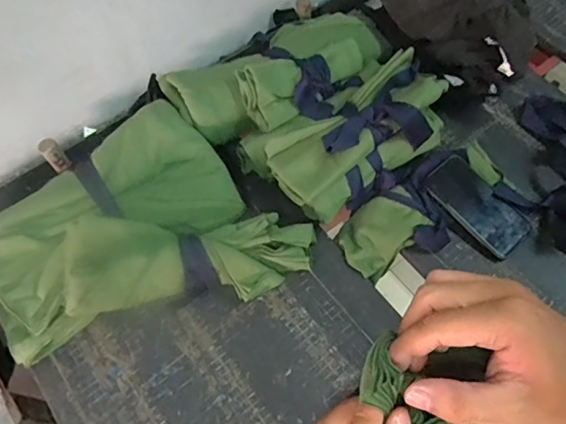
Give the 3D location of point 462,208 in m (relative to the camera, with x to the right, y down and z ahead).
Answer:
(0.245, -0.005, 0.638)

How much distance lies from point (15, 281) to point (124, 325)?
137 millimetres

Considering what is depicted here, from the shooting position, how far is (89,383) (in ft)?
1.886

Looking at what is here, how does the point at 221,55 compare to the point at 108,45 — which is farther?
the point at 221,55

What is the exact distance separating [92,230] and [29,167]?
242 millimetres

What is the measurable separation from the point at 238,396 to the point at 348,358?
13.9cm

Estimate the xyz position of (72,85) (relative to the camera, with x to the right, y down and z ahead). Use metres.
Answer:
(-0.308, -0.185, 0.703)

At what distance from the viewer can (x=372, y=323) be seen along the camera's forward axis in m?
0.592

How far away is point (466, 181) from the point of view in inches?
25.65

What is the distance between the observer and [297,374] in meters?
0.569

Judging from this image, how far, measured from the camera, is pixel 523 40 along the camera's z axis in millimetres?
645

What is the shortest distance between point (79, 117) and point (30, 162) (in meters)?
0.097

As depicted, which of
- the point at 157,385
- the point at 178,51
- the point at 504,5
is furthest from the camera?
the point at 178,51

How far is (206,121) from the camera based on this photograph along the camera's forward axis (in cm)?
65.7

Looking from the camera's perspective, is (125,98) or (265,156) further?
(125,98)

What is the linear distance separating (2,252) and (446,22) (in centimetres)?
65.5

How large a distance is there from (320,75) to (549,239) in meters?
0.388

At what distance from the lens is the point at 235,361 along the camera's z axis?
580mm

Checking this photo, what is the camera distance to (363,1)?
0.777 metres

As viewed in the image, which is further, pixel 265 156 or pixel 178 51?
pixel 178 51

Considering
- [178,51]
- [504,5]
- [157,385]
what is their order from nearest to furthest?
[157,385], [504,5], [178,51]

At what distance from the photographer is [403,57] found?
2.153 ft

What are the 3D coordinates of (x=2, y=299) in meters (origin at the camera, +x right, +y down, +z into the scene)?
(-0.335, 0.105, 0.577)
